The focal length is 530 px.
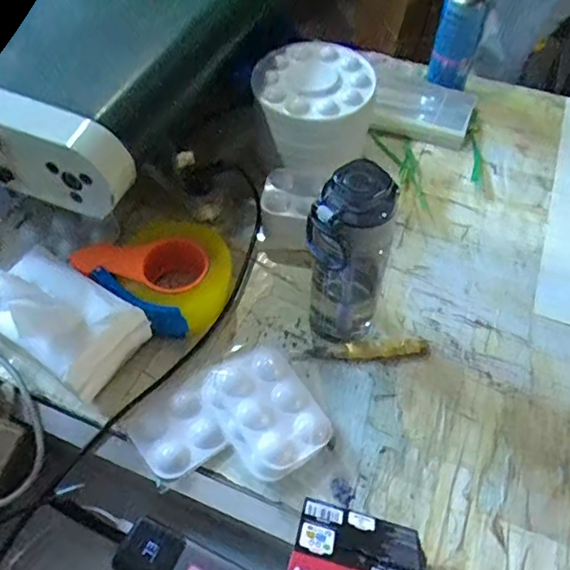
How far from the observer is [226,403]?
0.534 meters

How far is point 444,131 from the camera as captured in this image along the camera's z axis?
824 millimetres

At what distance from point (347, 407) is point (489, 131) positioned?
0.549 meters

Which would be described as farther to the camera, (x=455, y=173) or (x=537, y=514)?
(x=455, y=173)

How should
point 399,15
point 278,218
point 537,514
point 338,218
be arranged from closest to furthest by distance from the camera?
point 338,218, point 537,514, point 278,218, point 399,15

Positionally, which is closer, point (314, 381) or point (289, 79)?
point (314, 381)

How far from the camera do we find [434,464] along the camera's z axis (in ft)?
1.733

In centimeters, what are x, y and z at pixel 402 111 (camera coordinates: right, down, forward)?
(18.8, -27.8, 84.6)

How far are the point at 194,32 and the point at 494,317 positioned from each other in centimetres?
51.9

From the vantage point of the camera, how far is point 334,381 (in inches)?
22.86

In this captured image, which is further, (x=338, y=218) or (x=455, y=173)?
(x=455, y=173)

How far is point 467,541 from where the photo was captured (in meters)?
0.484

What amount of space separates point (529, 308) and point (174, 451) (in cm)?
44.0

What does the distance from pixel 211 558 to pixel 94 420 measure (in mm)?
181

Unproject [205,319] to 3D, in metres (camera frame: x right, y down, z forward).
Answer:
(-0.092, 0.040, 0.609)

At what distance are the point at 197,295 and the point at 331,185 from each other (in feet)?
0.758

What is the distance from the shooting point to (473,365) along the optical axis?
59.1cm

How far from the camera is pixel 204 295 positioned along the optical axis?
24.36 inches

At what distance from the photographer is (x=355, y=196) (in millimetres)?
461

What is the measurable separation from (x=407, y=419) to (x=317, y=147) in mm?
371

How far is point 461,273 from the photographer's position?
67.2 centimetres

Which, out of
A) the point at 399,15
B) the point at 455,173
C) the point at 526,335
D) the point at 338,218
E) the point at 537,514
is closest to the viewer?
the point at 338,218

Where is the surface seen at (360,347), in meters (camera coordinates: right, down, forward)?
(0.086, 0.070, 0.594)
